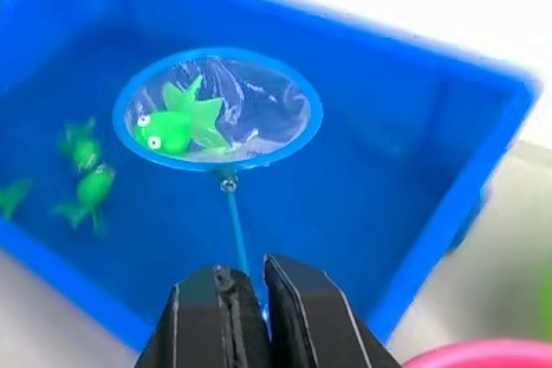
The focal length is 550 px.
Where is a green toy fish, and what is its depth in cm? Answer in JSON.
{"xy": [165, 132], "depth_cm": 21.4}
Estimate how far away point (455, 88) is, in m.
0.245
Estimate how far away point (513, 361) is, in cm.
15.9
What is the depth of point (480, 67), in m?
0.233
